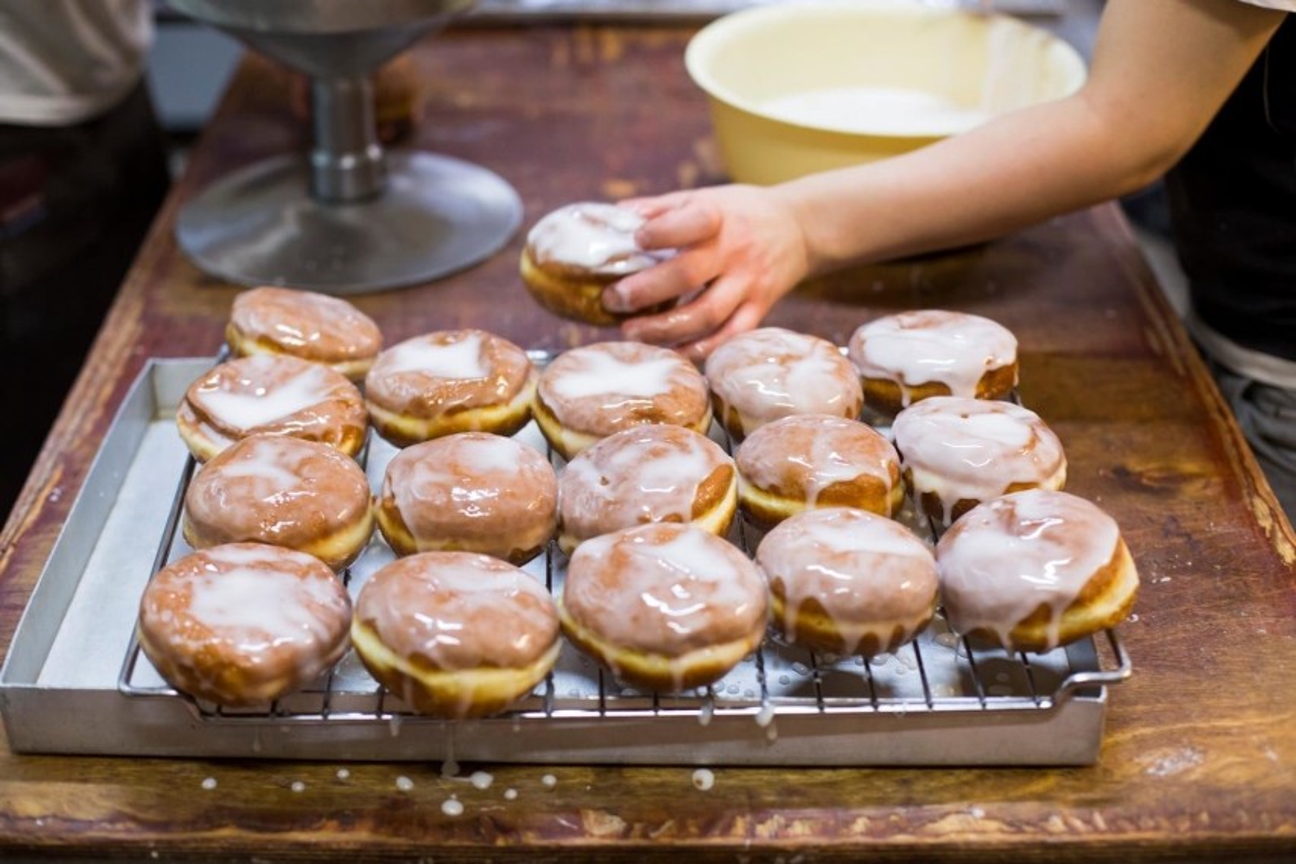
Measured from the camera, the farther of the stainless steel base at 350,236 and the glazed doughnut at 244,622 is the stainless steel base.
The direct distance between the stainless steel base at 350,236 and the surface at 516,609 works out to 48.2 centimeters.
The surface at 203,689 is at a depth of 81.4 centimeters.
The glazed doughnut at 244,622 and the surface at 393,403 are 17.0 centimeters apart.
The surface at 393,403 sits 95.8 centimeters from the camera.
